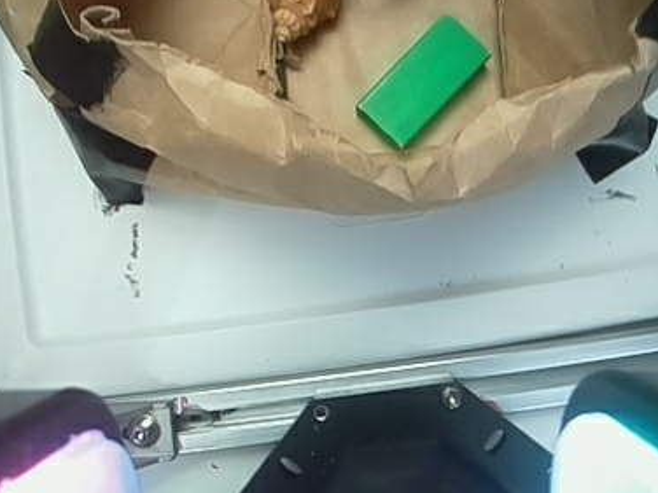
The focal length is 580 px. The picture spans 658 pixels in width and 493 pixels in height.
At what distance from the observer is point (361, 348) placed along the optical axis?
0.914 feet

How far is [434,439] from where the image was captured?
0.846 ft

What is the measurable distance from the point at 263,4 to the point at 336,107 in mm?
63

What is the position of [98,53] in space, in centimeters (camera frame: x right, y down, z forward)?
(-6.6, -5.5, 16.0)

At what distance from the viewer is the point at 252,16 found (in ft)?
0.914

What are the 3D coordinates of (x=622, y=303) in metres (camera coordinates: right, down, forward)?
(0.141, 0.028, 0.275)

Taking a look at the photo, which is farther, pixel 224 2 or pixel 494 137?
pixel 224 2

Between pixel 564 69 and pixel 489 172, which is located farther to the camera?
pixel 564 69

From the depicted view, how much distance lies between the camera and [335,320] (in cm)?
27.9

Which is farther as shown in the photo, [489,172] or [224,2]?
[224,2]

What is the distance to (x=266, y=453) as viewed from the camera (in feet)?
0.919

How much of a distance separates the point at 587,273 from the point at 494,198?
0.057 m

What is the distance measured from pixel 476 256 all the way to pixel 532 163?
0.375ft

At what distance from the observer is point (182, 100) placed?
0.527 feet

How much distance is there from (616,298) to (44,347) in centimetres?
28.1

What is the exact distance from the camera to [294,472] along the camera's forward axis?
0.259 m

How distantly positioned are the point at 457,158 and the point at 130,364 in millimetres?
199

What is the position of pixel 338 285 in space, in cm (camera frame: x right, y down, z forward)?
(0.5, 1.9, 28.0)

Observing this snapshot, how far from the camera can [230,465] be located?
0.922 ft

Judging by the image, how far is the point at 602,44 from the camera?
0.276 meters

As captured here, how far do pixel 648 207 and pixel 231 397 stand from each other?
222 mm
